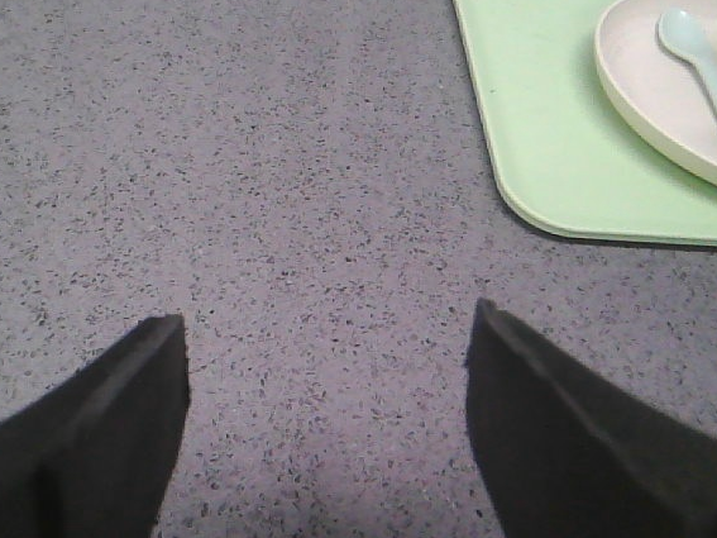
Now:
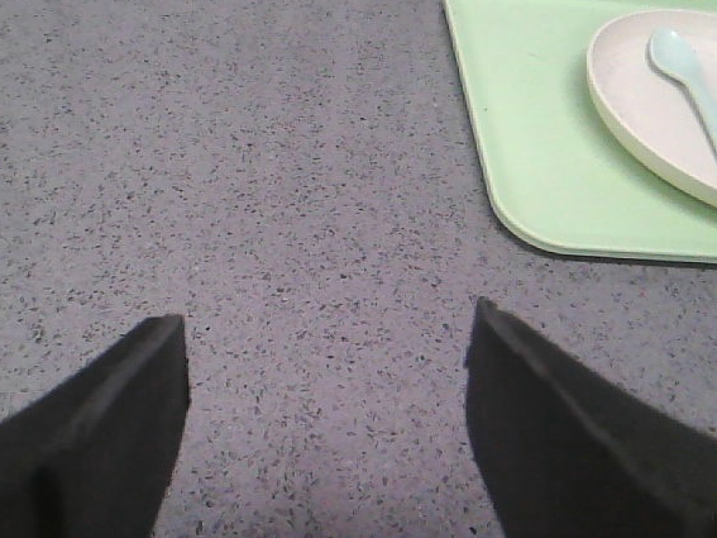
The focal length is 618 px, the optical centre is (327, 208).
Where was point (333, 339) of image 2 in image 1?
[337, 323]
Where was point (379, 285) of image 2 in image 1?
[385, 268]
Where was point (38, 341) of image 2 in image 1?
[42, 323]
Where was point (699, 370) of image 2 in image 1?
[707, 353]
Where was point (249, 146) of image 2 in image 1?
[253, 128]
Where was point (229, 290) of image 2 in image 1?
[233, 273]
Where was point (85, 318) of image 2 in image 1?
[88, 301]
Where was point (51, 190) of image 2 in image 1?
[52, 172]
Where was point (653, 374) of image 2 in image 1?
[660, 357]
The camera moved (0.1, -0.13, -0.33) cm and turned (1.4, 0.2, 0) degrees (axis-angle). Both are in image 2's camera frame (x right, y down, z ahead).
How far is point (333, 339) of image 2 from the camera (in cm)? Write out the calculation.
Same point in image 1: (337, 323)
Lens distortion: small
Without the rotation = (337, 323) rotated by (-1.4, -0.2, 0) degrees = (335, 339)
Parallax in x = 335 - 333 = 2 px, too small to triangulate
Estimated depth: about 27.2 cm
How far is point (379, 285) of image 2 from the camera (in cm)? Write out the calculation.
Same point in image 1: (385, 268)
Lens distortion: small
Without the rotation = (385, 268) rotated by (-1.4, -0.2, 0) degrees = (383, 283)
Parallax in x = 383 - 379 = 4 px, too small to triangulate
Estimated depth: about 29.4 cm
